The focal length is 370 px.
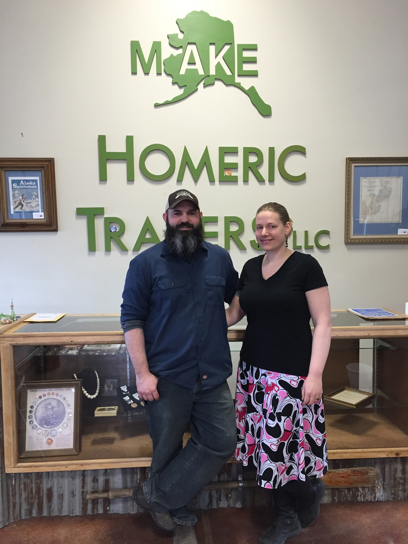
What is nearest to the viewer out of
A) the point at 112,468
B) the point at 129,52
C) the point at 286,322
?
the point at 286,322

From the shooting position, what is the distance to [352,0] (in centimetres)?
259

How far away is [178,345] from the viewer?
1.60m

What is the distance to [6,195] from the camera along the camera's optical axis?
2500mm

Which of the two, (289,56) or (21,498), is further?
(289,56)

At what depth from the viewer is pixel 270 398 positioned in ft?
5.22

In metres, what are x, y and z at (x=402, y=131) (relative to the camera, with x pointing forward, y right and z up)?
(2.69, 1.43, 1.01)

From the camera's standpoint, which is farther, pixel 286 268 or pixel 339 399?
pixel 339 399

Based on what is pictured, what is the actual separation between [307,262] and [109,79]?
1.90 m

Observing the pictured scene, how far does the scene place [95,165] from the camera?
2545 mm

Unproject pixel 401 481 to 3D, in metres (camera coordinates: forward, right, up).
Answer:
(1.97, 1.05, -1.11)

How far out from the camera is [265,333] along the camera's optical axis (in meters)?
1.60

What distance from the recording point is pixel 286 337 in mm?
1573

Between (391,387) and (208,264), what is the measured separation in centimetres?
123

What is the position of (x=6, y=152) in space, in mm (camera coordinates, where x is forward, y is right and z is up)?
(2498, -1320, 800)

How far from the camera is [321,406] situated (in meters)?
1.66

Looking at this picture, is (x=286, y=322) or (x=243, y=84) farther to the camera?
(x=243, y=84)

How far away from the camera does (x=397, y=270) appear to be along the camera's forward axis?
276 cm

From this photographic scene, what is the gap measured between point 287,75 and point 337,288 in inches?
60.9

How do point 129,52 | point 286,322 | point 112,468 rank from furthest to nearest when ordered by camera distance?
point 129,52 → point 112,468 → point 286,322

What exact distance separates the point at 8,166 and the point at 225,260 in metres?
1.72

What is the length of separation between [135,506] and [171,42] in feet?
9.17

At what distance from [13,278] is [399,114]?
117 inches
